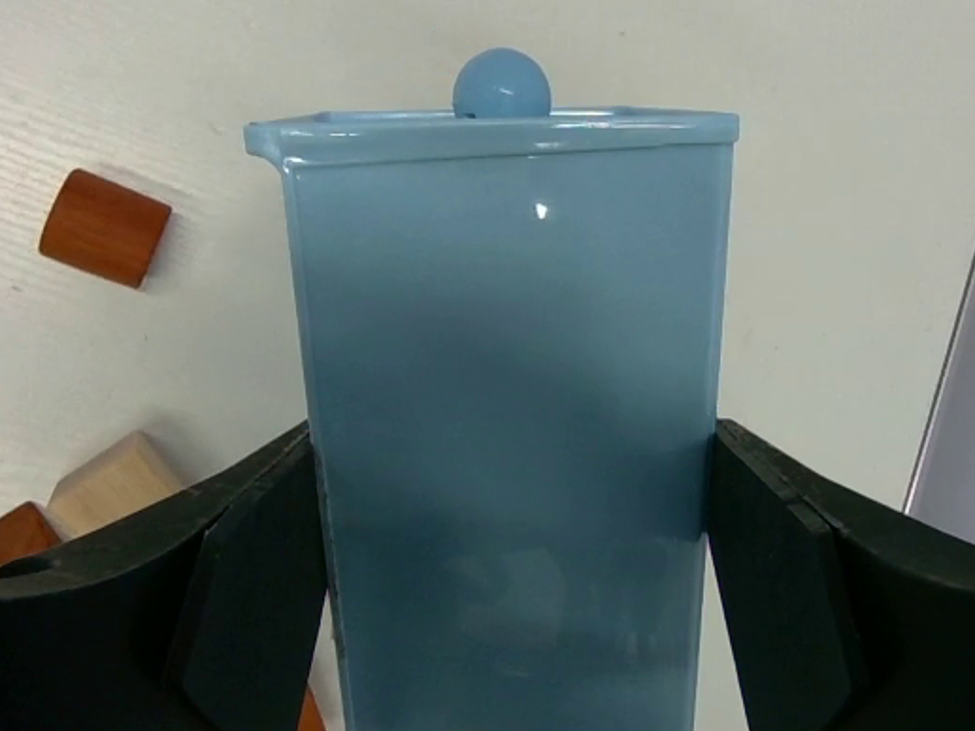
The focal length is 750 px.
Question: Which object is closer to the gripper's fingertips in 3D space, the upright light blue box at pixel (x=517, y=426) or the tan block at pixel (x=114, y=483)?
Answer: the upright light blue box

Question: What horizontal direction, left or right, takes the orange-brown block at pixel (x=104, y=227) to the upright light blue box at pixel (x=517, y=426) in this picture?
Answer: right

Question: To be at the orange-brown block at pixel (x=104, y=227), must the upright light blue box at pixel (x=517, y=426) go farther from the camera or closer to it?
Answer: farther

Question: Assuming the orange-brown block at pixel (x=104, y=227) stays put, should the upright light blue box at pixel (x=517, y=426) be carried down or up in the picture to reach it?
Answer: up

